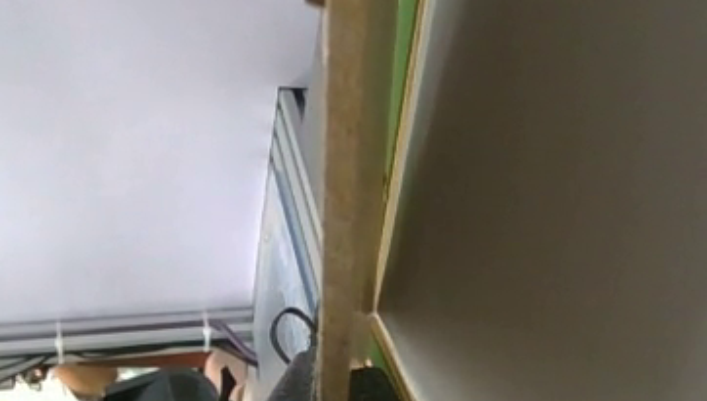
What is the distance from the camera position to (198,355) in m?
0.876

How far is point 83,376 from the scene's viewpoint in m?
0.864

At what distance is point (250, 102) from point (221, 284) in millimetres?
233

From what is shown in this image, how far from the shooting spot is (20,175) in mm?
719

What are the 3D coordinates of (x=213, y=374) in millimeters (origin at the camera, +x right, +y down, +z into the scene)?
(-144, 180, 861)

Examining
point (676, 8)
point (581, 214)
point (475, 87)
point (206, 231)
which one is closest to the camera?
point (676, 8)

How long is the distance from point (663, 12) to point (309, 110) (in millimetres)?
433

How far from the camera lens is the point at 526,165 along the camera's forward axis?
0.998 ft

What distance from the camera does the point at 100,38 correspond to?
64.7cm

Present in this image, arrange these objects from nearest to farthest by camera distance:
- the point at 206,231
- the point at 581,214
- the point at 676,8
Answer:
1. the point at 676,8
2. the point at 581,214
3. the point at 206,231

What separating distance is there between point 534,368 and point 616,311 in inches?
2.28

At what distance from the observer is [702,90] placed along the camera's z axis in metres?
0.214

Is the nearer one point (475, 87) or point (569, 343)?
point (569, 343)

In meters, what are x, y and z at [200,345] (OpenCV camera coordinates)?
(-0.160, 0.152, 0.874)

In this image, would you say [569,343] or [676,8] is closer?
[676,8]

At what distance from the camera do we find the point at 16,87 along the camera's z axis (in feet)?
2.162

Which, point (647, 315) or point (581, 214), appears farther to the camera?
point (581, 214)

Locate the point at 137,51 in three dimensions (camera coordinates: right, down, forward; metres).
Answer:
(-0.166, -0.113, 0.661)

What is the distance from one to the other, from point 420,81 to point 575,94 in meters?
0.141

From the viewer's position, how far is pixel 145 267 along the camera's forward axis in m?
0.830

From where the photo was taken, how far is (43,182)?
2.394 ft

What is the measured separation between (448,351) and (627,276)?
14.8 centimetres

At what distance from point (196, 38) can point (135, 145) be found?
0.118m
